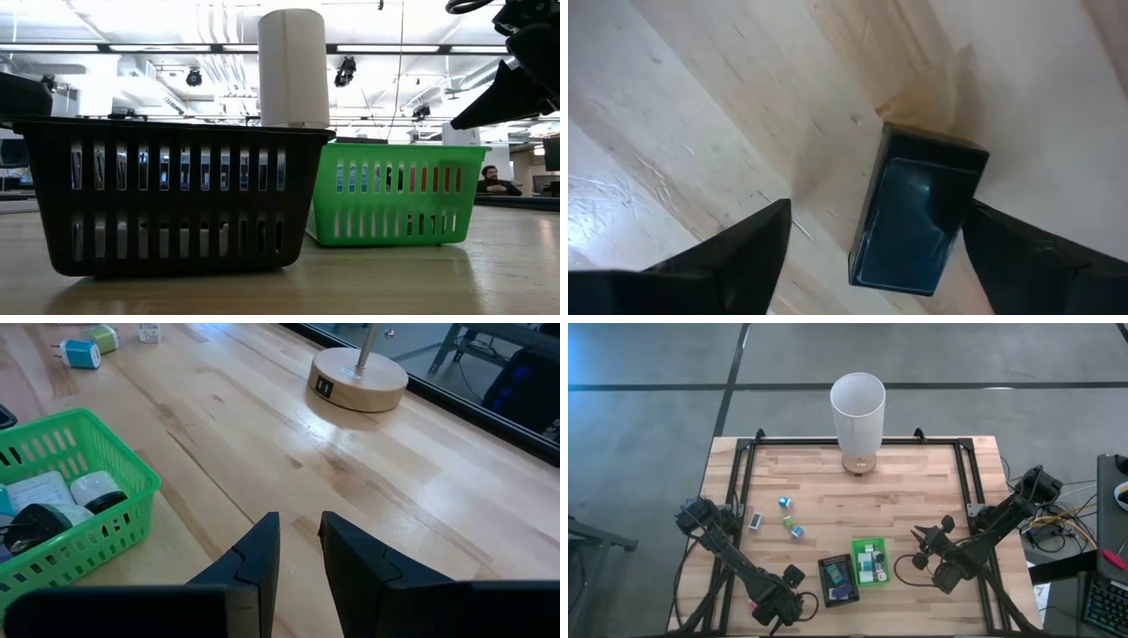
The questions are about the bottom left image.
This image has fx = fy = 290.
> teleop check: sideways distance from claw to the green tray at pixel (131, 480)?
12 cm left
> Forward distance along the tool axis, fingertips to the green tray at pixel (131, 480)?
approximately 9 cm
